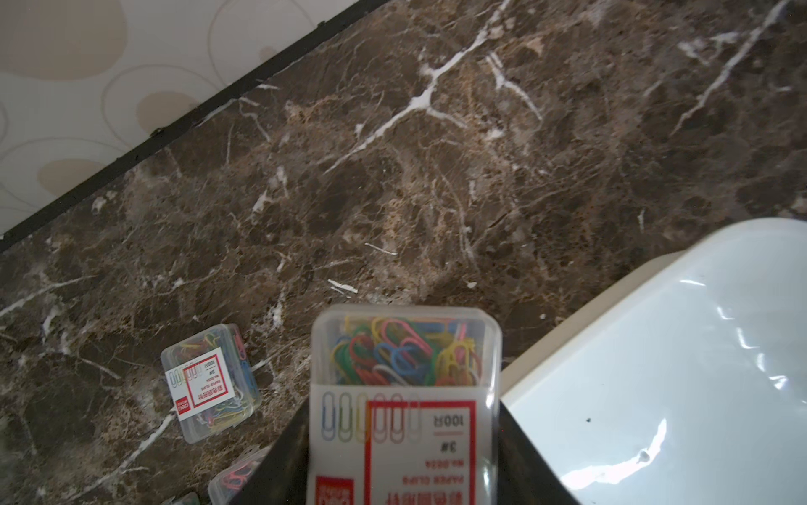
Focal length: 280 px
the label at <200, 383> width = 46mm
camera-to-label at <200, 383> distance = 207mm
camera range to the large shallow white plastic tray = 197mm
